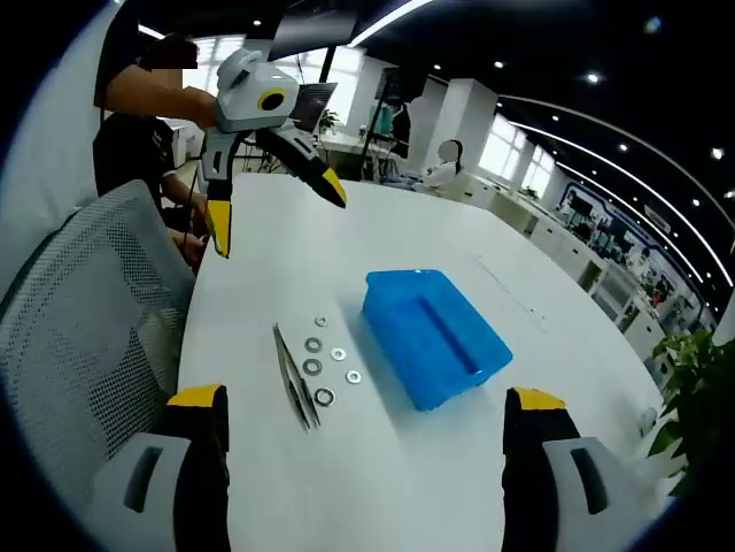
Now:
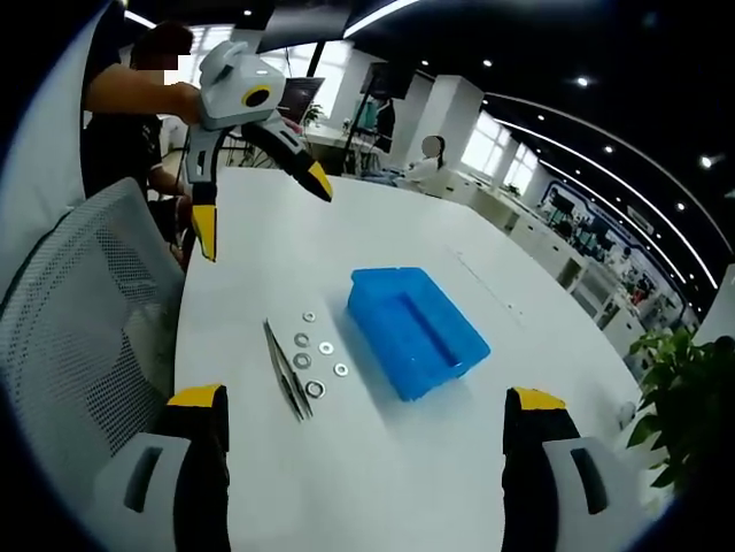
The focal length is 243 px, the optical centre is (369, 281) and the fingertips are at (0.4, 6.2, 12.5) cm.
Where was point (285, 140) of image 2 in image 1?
[299, 147]
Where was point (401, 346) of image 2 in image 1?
[418, 352]
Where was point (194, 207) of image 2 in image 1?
[209, 203]
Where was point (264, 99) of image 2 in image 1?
[279, 103]
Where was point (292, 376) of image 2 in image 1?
[300, 382]
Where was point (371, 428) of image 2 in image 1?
[382, 437]
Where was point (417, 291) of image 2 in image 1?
[435, 294]
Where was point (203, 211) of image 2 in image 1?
[218, 206]
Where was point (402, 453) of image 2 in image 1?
[415, 464]
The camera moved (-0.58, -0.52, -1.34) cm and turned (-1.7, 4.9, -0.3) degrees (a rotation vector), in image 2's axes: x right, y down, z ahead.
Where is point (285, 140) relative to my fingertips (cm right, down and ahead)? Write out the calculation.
In image 1: (299, 147)
Lens distortion: too large to triangulate
Depth ≈ 21.8 cm
Right of the camera ≈ -9.1 cm
Down from the camera ≈ -15.0 cm
Offset = (right, down, depth) - fingertips = (-9.1, -15.0, 21.8) - (0.4, 6.2, 12.5) = (-9.5, -21.2, 9.3) cm
Between the fingers? no
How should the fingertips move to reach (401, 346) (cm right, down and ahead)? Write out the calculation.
In image 1: (418, 352)
Lens distortion: small
With the camera's turn undone = (418, 352) rotated by (1.7, -4.9, 0.3) degrees = (396, 344)
Disparity in x = 396 - 401 = -5 px, too small to triangulate
Depth ≈ 23.5 cm
Right of the camera ≈ 3.1 cm
Down from the camera ≈ 6.5 cm
Offset = (right, down, depth) - fingertips = (3.1, 6.5, 23.5) - (0.4, 6.2, 12.5) = (2.7, 0.3, 11.0) cm
Between the fingers? no
